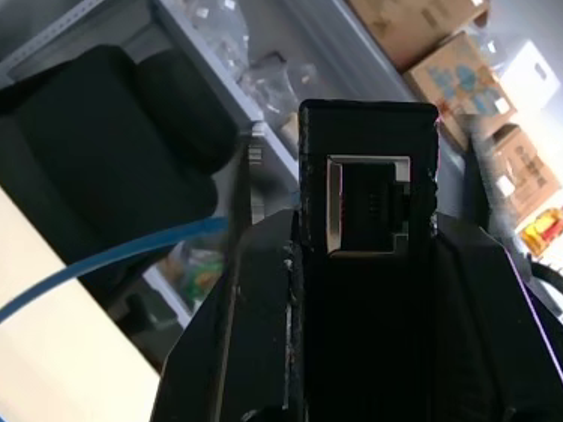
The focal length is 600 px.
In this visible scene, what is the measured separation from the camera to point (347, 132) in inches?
3.50

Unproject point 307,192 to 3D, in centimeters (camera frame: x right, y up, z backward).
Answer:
(0.4, 0.3, -8.9)

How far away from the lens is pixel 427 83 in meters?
1.22

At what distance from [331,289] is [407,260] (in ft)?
0.04

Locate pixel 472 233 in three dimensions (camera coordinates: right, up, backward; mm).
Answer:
(28, -3, -88)

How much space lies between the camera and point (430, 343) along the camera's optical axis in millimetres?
86

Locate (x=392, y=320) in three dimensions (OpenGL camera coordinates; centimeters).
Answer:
(1.6, -1.6, -8.7)

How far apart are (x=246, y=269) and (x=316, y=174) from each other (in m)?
0.02

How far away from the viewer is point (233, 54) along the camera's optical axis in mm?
1276

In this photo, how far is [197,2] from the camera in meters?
1.24

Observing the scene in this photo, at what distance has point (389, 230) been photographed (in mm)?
88

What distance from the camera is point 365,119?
8.9 cm

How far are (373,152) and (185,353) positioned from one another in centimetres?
4.0

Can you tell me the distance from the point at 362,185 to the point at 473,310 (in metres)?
0.03

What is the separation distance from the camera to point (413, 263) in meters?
0.09

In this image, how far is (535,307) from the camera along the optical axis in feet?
0.24
